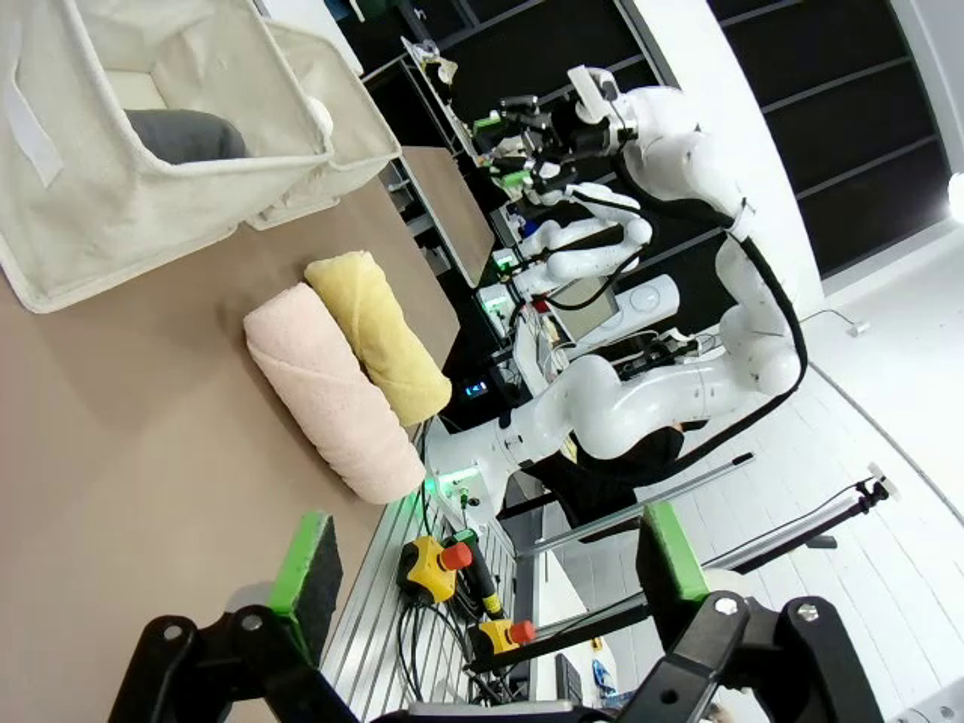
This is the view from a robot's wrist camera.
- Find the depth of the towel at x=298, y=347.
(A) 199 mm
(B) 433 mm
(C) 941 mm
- B
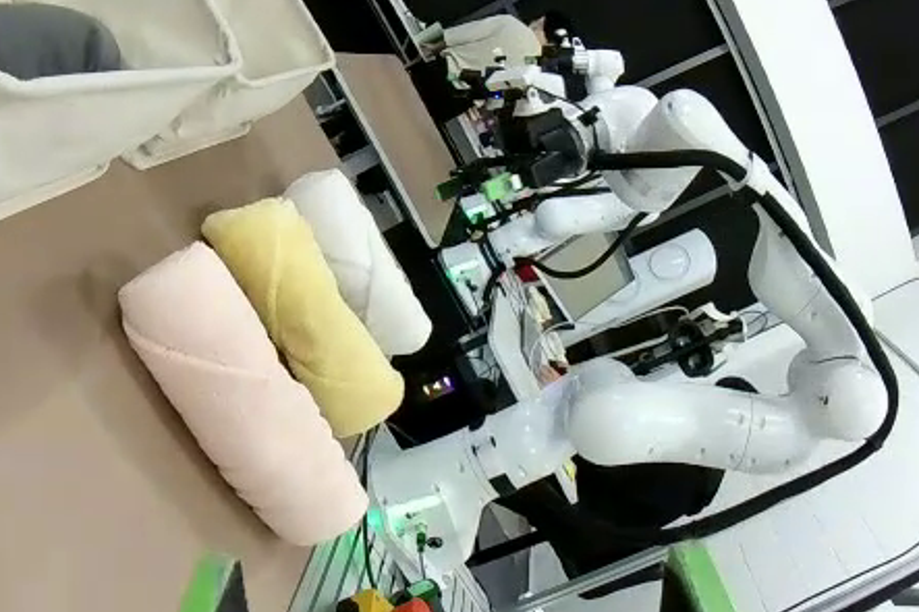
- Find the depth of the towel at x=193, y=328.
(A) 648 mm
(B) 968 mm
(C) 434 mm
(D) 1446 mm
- C
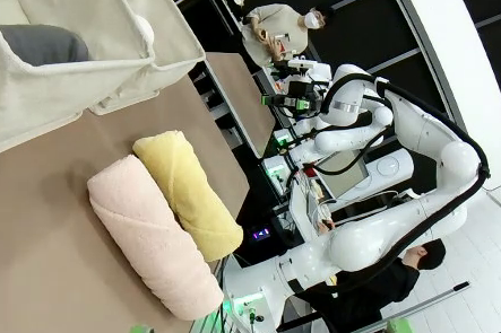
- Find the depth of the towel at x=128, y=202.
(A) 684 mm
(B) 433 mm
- B
